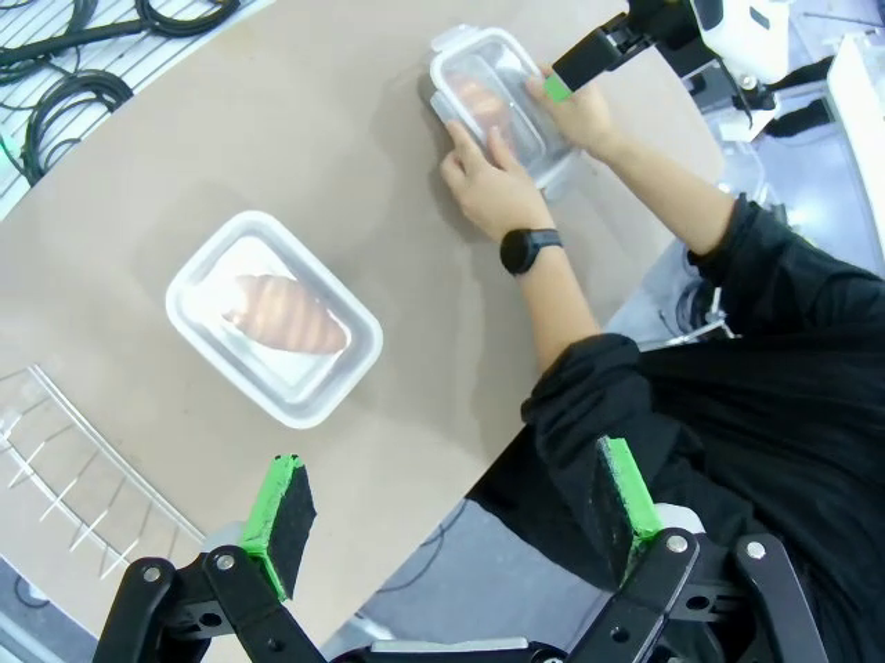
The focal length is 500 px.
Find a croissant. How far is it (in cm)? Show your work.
Pixel: (278, 314)
Edge pixels: (278, 348), (299, 282)
Span in the image = √((299 - 278)² + (348 - 282)²) = 69 px
Physical span ≈ 6.6 cm
Distance from the camera = focal length × physical span / span in the image = 500 × 6.6 / 69 = 47.8 cm
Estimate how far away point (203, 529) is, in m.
0.47
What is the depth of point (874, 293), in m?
0.38
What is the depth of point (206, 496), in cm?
46.9
